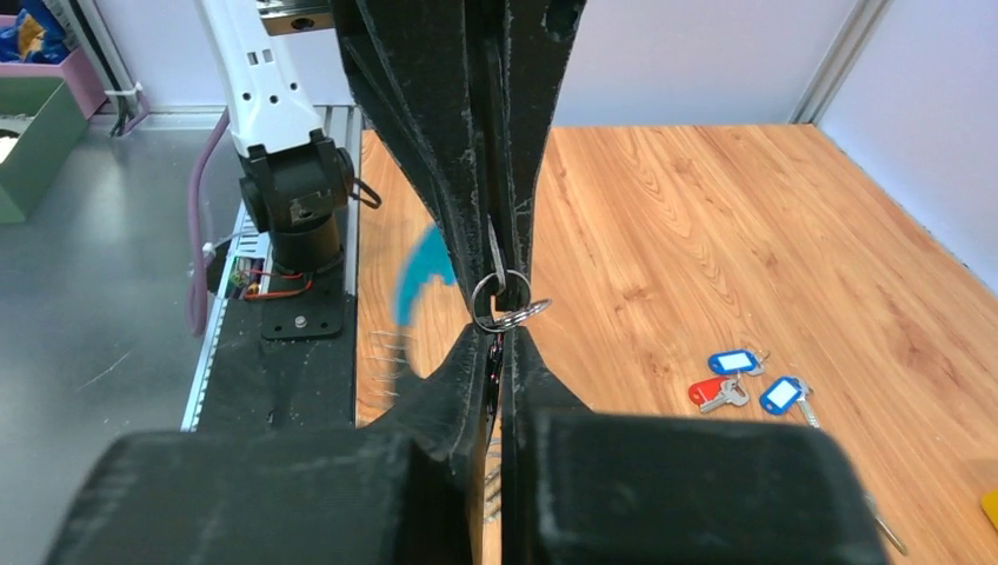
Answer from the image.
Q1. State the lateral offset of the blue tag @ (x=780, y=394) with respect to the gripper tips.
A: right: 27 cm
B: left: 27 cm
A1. A

